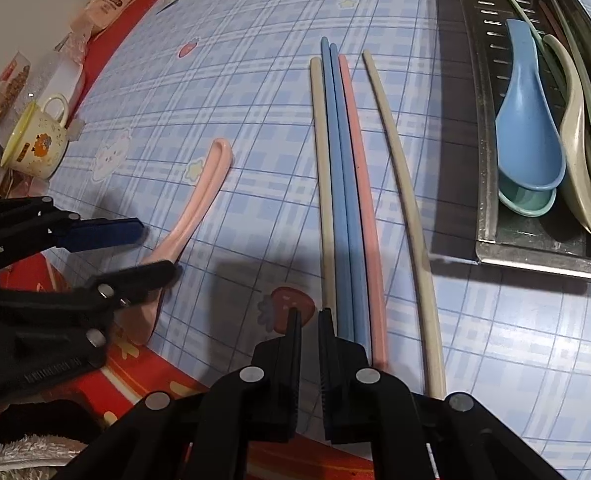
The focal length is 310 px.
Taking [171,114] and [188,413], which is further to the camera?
[171,114]

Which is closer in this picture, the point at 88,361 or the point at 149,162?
the point at 88,361

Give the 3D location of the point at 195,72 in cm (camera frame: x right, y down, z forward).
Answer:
(-9.5, -15.6, 24.3)

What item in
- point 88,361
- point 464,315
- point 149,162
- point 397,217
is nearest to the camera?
point 88,361

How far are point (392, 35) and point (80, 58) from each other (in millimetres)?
643

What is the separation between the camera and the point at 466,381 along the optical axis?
10.8 centimetres

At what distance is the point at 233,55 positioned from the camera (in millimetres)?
228

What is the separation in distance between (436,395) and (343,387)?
6.2 centimetres

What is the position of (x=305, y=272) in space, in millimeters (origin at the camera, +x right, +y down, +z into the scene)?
(5, 16, 151)

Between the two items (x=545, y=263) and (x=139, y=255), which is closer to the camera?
(x=545, y=263)

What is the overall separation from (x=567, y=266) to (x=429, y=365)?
7.1 cm

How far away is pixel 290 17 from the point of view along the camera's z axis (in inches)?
8.63

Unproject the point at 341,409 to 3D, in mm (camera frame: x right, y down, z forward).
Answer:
(12, 45, 72)

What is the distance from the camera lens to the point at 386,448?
0.173ft

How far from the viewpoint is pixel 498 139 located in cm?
10.6

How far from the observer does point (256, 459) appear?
5.21 inches

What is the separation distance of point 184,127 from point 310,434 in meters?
0.229

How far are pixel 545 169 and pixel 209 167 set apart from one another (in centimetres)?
18.7

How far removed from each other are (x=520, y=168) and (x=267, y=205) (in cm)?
13.0

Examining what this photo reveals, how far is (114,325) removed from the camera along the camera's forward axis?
196mm

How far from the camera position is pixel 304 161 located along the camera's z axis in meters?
0.169

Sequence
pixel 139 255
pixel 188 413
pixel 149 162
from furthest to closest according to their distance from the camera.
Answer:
pixel 149 162 → pixel 139 255 → pixel 188 413

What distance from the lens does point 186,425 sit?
2.65 inches
